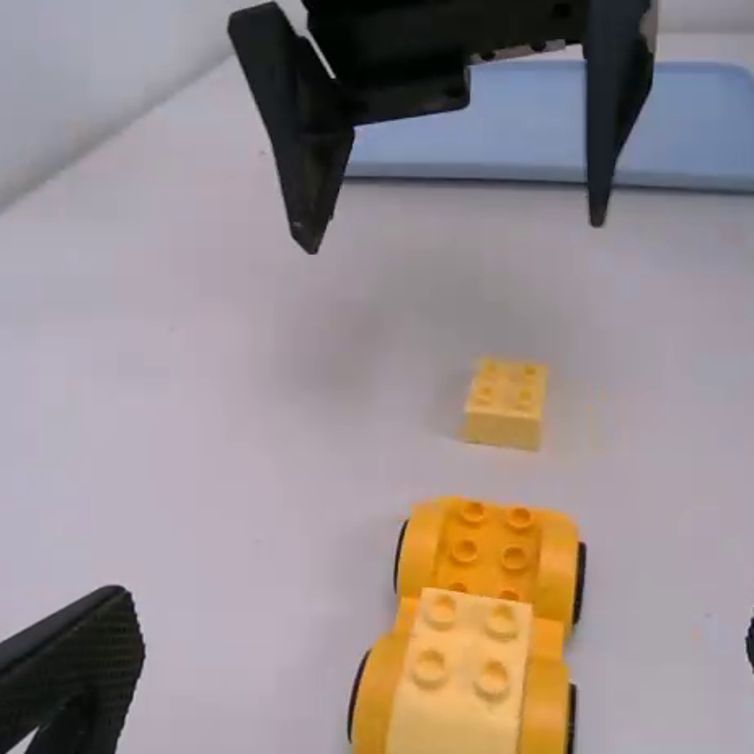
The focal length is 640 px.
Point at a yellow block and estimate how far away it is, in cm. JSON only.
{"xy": [508, 390], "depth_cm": 27.4}
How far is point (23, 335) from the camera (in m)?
0.351
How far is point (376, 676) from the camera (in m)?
0.171
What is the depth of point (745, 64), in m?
0.668
